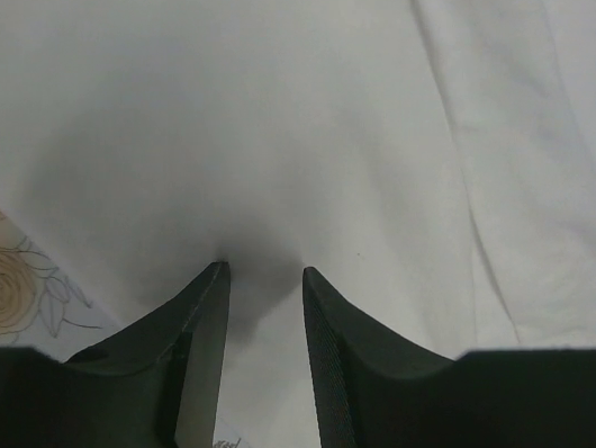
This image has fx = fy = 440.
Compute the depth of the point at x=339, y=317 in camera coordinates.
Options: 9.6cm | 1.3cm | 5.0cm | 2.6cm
9.6cm
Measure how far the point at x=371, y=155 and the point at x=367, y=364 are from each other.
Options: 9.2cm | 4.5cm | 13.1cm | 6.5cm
9.2cm
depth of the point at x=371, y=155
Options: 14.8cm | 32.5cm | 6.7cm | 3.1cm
14.8cm
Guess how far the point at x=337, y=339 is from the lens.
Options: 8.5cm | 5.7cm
8.5cm
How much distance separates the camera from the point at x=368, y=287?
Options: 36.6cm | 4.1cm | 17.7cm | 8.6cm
17.7cm
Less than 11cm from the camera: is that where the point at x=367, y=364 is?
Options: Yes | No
Yes
